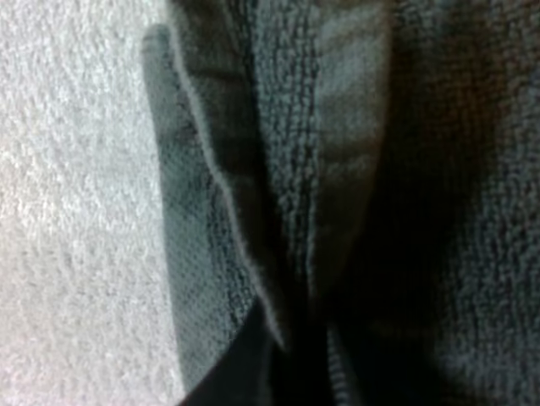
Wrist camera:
Query: What is the depth value of pixel (338, 194)? No need to be exact.
Result: Somewhere near 12cm.
Query: What is the depth value of pixel (497, 52)? No need to be exact.
Result: Somewhere near 11cm.
Query: What is the depth value of pixel (186, 59)? No need to be exact.
Result: Somewhere near 12cm.
Query: What is the depth value of pixel (490, 134)? No need to be exact.
Result: Somewhere near 11cm.
Query: What is the depth value of pixel (144, 56)? No need to be exact.
Result: Somewhere near 14cm.
Query: What is the depth value of pixel (374, 94)? No need to be exact.
Result: Somewhere near 11cm.
Query: What's the depth of pixel (123, 192) in this frame? No need to be exact.
Result: Close to 16cm.
Query: How far off is pixel (490, 134) from pixel (186, 59)? No need to be exact.
Result: The distance is about 7cm.
